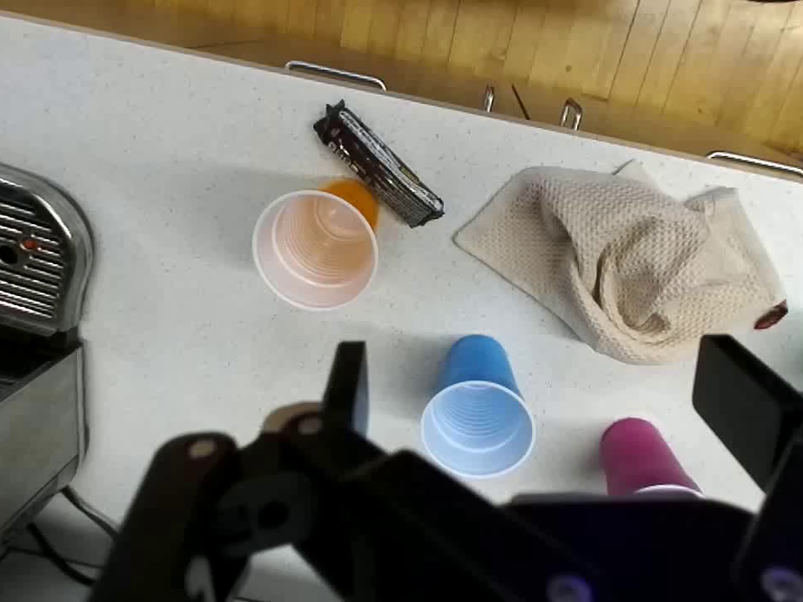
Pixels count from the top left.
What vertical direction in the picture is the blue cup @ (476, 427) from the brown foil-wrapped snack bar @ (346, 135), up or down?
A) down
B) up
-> A)
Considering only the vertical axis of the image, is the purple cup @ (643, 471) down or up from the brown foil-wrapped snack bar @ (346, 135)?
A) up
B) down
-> B)
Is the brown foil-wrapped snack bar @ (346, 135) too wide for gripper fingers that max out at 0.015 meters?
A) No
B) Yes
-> B)
